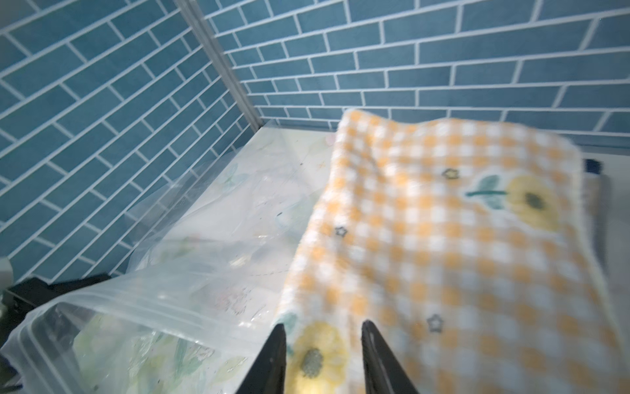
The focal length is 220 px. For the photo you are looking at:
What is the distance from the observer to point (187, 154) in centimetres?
66.7

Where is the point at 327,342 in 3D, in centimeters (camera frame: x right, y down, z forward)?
(0.7, 9.9, 16.8)

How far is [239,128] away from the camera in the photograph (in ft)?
2.586

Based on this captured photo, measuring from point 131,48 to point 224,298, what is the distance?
576mm

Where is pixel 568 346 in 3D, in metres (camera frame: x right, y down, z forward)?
(0.164, 0.086, 0.143)

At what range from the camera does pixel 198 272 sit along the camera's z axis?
0.488 meters

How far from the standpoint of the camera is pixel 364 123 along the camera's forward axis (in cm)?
27.9

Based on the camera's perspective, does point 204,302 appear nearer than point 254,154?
Yes

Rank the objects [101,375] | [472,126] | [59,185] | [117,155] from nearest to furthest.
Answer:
[472,126], [101,375], [59,185], [117,155]

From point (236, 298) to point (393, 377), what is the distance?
41.4 centimetres

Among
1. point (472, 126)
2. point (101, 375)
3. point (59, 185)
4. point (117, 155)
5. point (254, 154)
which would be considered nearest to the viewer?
point (472, 126)

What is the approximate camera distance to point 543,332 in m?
0.149

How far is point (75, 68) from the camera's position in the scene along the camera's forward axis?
1.494 feet

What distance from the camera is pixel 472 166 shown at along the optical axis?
0.227 metres

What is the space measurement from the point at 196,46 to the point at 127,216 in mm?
471

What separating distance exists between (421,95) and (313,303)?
45.7cm

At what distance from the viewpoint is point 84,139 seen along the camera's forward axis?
19.15 inches

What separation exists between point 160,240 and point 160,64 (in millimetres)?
429

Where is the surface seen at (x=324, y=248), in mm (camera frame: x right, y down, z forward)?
(7, 39, 206)

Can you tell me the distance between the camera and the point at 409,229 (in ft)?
0.723

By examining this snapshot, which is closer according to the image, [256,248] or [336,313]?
[336,313]

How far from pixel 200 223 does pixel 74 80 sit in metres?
0.369
